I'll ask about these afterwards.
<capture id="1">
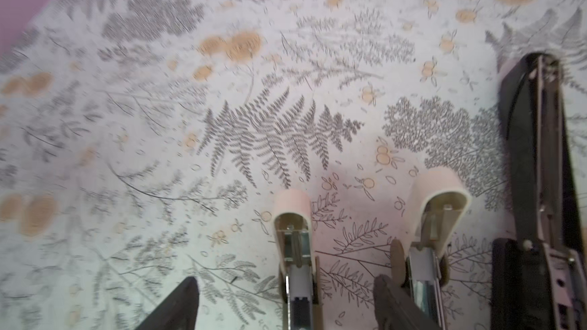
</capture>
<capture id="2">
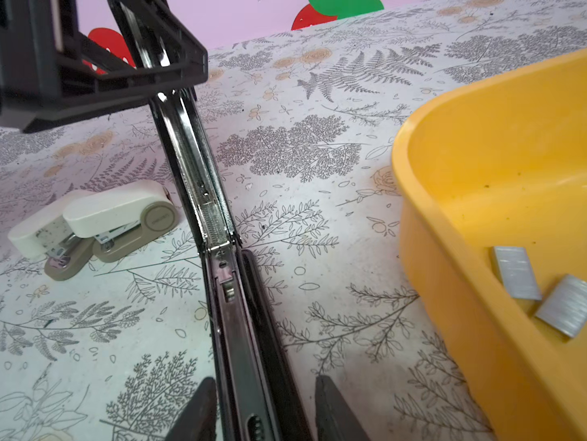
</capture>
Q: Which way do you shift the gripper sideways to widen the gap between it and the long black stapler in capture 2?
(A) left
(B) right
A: B
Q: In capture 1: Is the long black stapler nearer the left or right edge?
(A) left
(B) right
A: B
